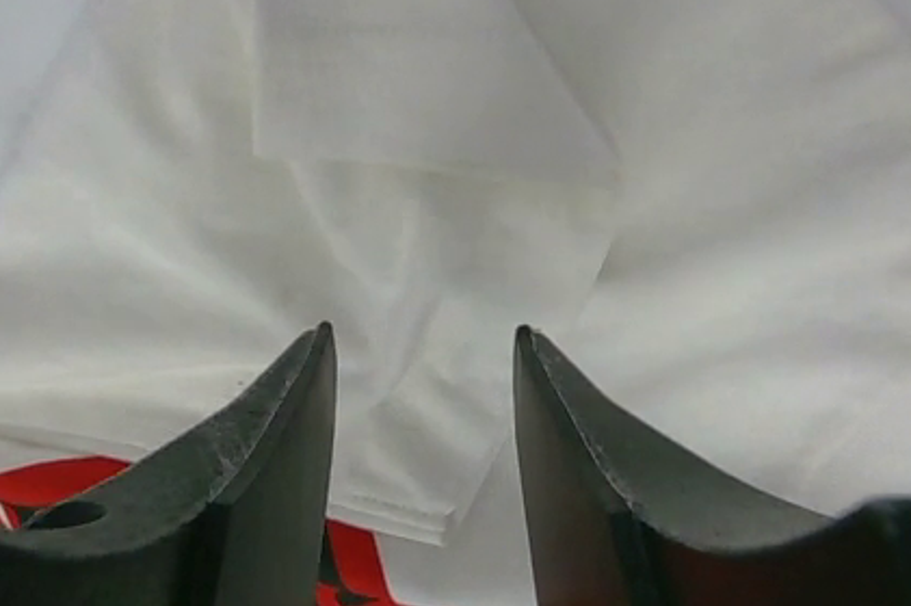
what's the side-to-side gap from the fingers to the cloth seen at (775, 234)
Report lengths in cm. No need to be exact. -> 7 cm to the right
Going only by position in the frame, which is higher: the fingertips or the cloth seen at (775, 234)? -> the cloth seen at (775, 234)
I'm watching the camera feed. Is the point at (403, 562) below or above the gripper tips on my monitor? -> below
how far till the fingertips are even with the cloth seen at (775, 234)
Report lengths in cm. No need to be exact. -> about 3 cm
